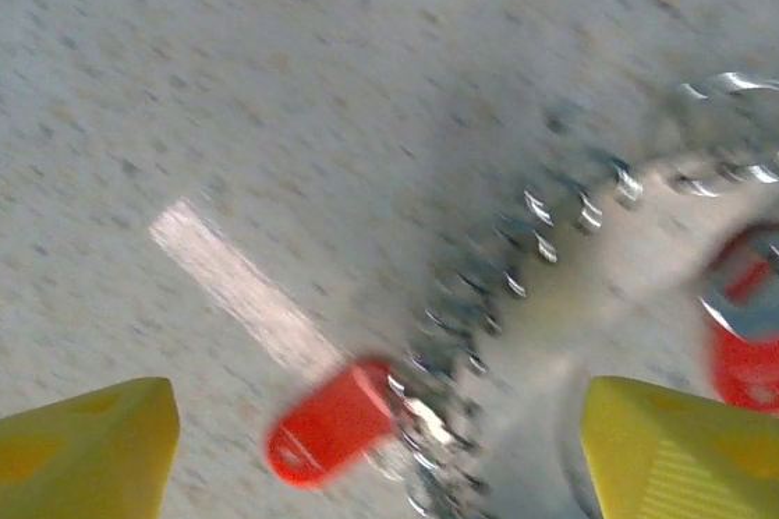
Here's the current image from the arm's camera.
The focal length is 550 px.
A grasp on the red key requires a jaw opening of about 23 mm.
